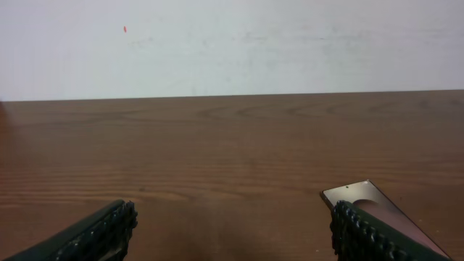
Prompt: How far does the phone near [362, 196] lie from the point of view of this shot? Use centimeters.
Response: Estimated at 31.0 centimetres.

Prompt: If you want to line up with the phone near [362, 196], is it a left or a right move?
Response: Right, judging by the image.

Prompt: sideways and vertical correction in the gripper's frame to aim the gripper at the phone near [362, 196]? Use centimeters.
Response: The gripper should go 17.1 centimetres to the right and 14.2 centimetres down.

